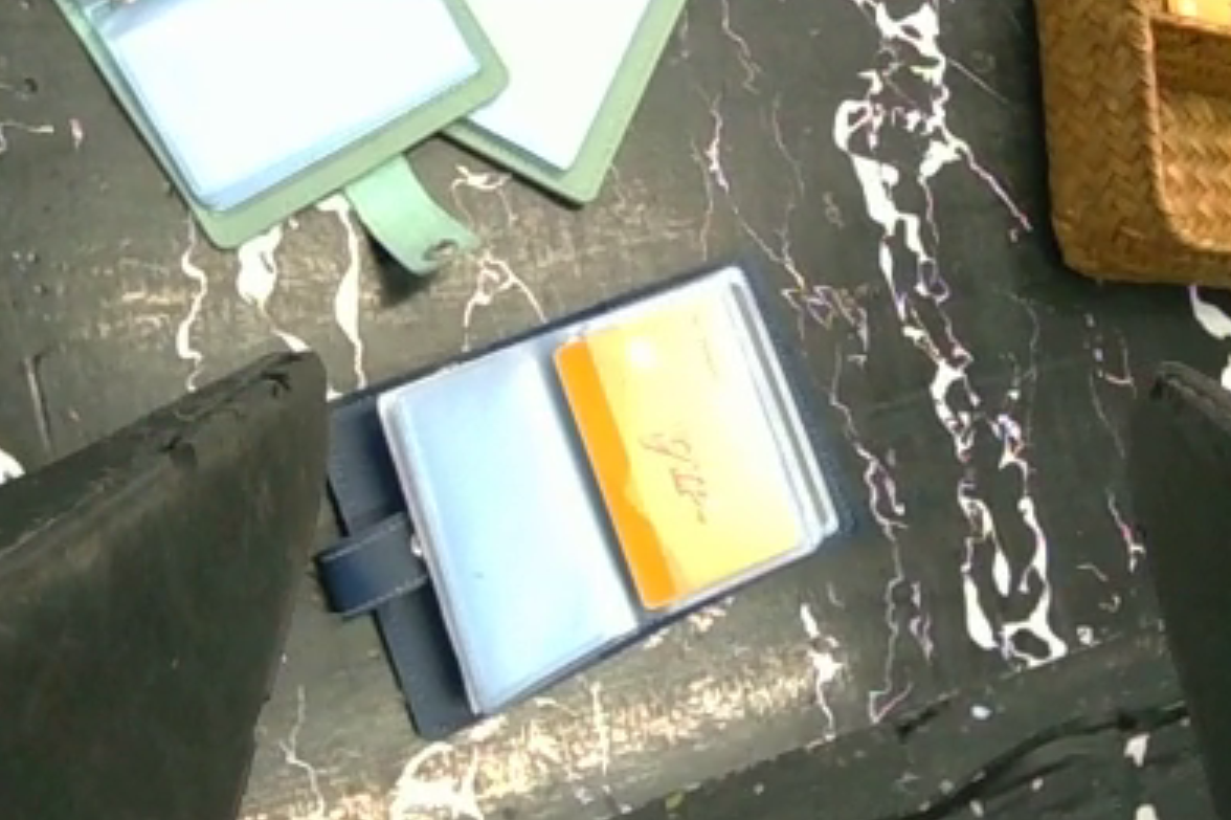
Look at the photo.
The width across the orange card at pixel (664, 397) works out to 5.6 centimeters.
The width across the card holder at pixel (460, 469) works out to 9.9 centimeters.
Measured in 3D, the distance from the woven tray at pixel (1216, 180) to the card holder at pixel (460, 469) is 34.8 centimeters.
End to end, the card holder at pixel (460, 469) spans about 15.6 centimeters.
